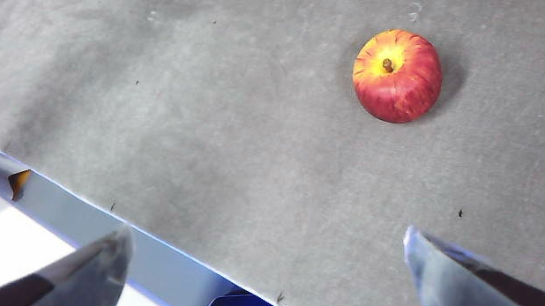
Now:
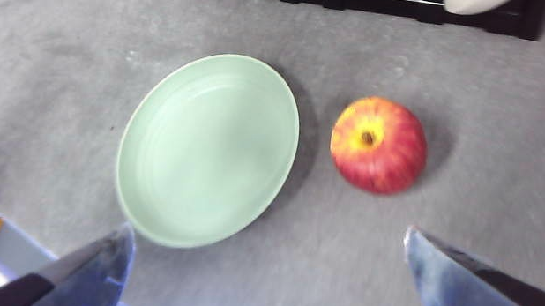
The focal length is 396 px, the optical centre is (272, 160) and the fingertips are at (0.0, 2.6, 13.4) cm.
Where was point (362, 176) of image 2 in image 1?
[384, 98]
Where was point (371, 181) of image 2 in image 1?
[392, 101]
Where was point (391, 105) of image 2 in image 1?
[410, 34]
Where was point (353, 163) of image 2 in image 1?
[375, 86]
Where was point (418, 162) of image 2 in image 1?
[435, 85]
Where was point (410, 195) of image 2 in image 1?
[425, 124]
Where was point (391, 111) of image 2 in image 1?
[411, 39]
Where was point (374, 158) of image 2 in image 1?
[395, 80]
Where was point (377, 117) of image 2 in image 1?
[398, 45]
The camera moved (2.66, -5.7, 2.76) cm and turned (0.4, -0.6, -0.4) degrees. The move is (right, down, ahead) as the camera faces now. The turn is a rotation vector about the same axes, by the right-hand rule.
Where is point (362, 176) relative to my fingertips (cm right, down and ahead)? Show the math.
Same point in image 1: (384, 98)
Lens distortion: small
Without the rotation = (384, 98) rotated by (-0.4, 0.6, 0.4) degrees = (389, 101)
Shift in y = 101 − 176 = -75 px
Pixels from centre = 101 − 160 = -59 px
Depth = (focal length × move down − pixels from centre × move ahead) / shift = (396 × (-5.7) − (-59) × 2.76) / (-75) = (-2257.2 − (-162.84)) / (-75) = -2094.36 / (-75) = 27.9 cm
Right of the camera = (x − centre x) × depth / focal length = (362 − 272) × 27.9 / 396 = 6.3 cm
Down from the camera = (y − centre y) × depth / focal length = (176 − 160) × 27.9 / 396 = 1.1 cm
From the fingertips = (right, down, depth) − fingertips = (6.3, 1.1, 27.9) − (0.0, 2.6, 13.4) = (6.3, -1.5, 14.5) cm
If I closed now, would that point be between the fingertips? no
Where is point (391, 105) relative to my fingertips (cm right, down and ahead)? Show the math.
Same point in image 1: (410, 34)
Lens distortion: small
Without the rotation = (410, 34) rotated by (-0.4, 0.6, 0.4) degrees = (415, 38)
Shift in y = 38 − 105 = -67 px
Pixels from centre = 38 − 160 = -122 px
Depth = (focal length × move down − pixels from centre × move ahead) / shift = (396 × (-5.7) − (-122) × 2.76) / (-67) = (-2257.2 − (-336.72)) / (-67) = -1920.48 / (-67) = 28.7 cm
Right of the camera = (x − centre x) × depth / focal length = (391 − 272) × 28.7 / 396 = 8.6 cm
Down from the camera = (y − centre y) × depth / focal length = (105 − 160) × 28.7 / 396 = -4.0 cm
From the fingertips = (right, down, depth) − fingertips = (8.6, -4.0, 28.7) − (0.0, 2.6, 13.4) = (8.6, -6.6, 15.3) cm
If I closed now, would that point be between the fingertips? no
